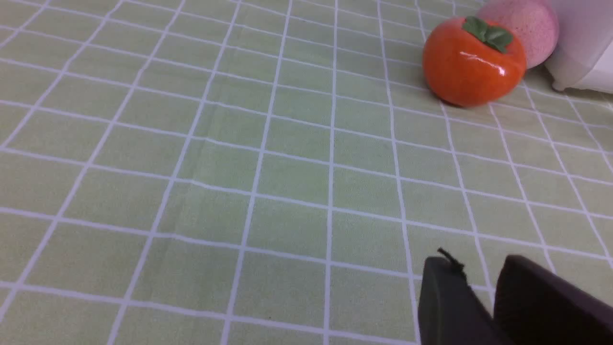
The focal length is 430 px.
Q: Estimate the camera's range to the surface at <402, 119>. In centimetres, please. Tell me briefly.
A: The distance from the camera to the surface at <402, 119> is 32 centimetres.
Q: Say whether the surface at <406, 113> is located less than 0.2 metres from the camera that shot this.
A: no
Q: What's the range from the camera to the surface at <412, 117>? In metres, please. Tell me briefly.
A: Relative to the camera, the surface at <412, 117> sits at a depth of 0.33 metres.
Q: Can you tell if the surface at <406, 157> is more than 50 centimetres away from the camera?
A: no
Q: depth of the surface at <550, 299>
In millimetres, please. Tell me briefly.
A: The surface at <550, 299> lies at roughly 94 millimetres from the camera.
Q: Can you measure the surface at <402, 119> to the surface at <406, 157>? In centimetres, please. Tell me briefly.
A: From the surface at <402, 119> to the surface at <406, 157> it is 4 centimetres.
